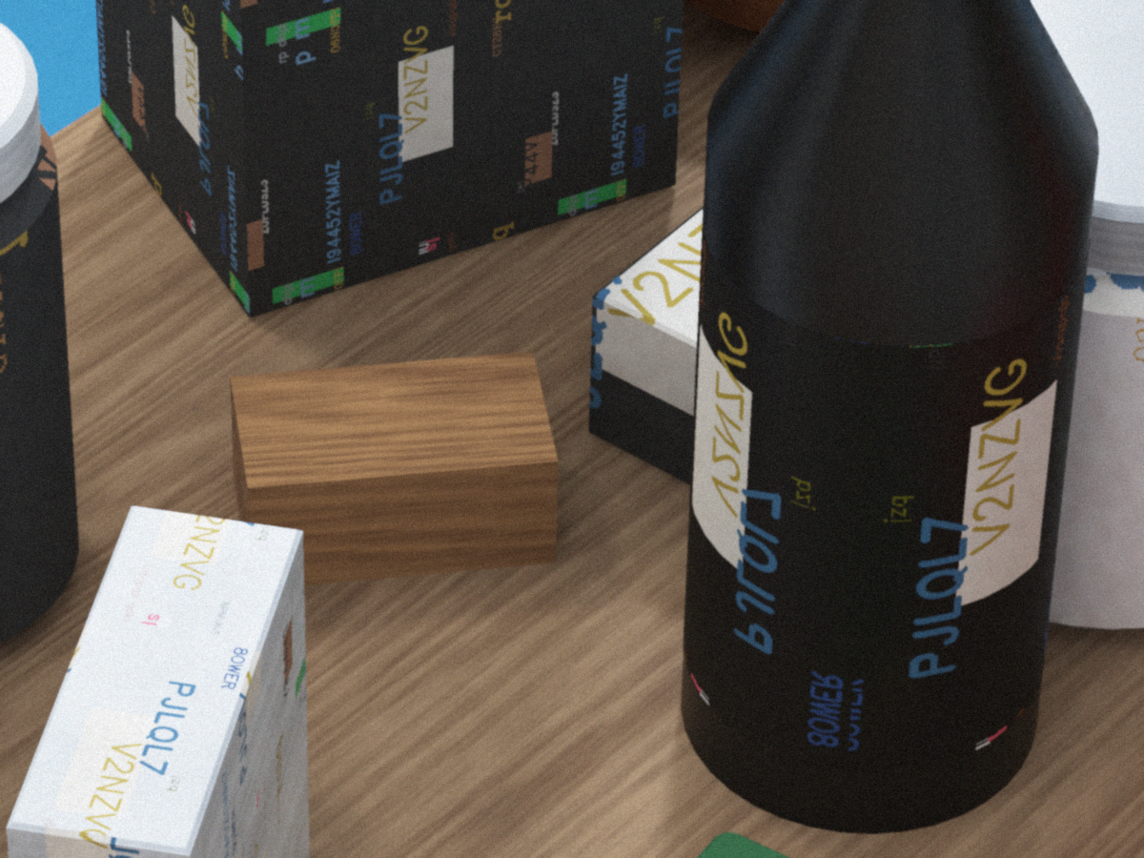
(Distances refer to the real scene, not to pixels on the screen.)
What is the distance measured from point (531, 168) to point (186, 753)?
0.788 ft

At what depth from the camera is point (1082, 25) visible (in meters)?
0.91

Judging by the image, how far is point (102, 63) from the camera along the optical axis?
3.397 feet

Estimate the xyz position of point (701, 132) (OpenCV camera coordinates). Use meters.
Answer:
(0.026, -0.060, 1.048)

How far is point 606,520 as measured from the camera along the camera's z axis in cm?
95.8

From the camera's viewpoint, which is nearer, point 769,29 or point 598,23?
point 769,29

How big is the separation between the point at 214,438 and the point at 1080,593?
16.8 cm

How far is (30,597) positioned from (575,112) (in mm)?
160

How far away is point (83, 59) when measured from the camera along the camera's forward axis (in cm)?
243.4

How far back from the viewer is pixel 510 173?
1009 millimetres

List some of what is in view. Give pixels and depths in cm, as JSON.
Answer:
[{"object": "block", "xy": [400, 465], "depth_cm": 93.1}]

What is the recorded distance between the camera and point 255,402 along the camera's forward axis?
943 millimetres

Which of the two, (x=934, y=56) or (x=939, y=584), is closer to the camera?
(x=934, y=56)

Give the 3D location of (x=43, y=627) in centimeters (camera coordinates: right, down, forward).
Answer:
(-9.6, 3.6, 93.3)

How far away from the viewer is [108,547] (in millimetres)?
950

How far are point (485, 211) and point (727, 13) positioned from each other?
0.08 metres

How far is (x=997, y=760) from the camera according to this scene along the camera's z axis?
35.41 inches

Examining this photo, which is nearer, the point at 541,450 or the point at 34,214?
the point at 34,214
